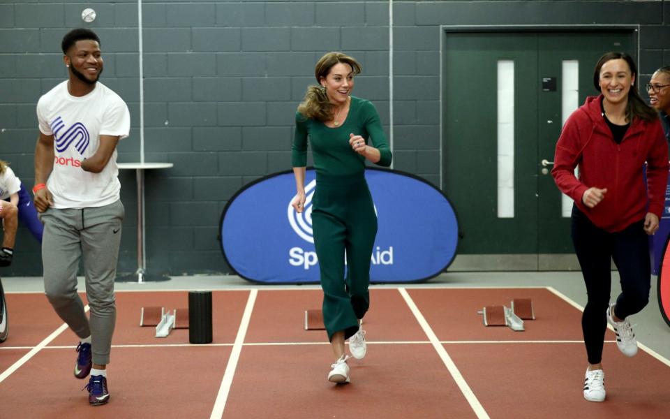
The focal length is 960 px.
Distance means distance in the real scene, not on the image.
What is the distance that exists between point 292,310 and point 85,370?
9.20ft

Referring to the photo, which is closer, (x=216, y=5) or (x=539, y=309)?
(x=539, y=309)

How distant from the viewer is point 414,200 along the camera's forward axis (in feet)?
30.2

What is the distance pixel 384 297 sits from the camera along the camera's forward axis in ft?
27.3

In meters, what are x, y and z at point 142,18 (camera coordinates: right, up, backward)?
(-1.92, 1.91, -9.59)

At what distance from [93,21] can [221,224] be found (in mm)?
2449

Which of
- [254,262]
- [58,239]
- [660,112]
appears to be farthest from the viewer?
[254,262]

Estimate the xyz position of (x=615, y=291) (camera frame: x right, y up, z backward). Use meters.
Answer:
(2.49, -0.73, -8.52)

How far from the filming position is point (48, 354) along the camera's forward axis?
20.0ft

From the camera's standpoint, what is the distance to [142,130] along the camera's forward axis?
9664 millimetres

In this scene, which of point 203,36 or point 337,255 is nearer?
point 337,255

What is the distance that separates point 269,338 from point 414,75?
4.06 m

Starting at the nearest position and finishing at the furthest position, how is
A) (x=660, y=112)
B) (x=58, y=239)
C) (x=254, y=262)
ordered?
(x=58, y=239), (x=660, y=112), (x=254, y=262)

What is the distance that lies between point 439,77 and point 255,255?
2603mm

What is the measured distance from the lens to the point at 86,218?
471 cm

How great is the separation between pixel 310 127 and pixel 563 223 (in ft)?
17.4

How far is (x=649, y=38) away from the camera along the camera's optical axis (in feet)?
32.0

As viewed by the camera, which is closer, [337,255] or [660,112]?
[337,255]

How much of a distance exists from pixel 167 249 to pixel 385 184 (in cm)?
235

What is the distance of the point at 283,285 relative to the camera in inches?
357

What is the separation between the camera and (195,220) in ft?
32.1

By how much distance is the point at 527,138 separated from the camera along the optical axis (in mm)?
9844

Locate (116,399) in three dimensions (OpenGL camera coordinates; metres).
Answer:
(-1.13, -0.98, -4.98)
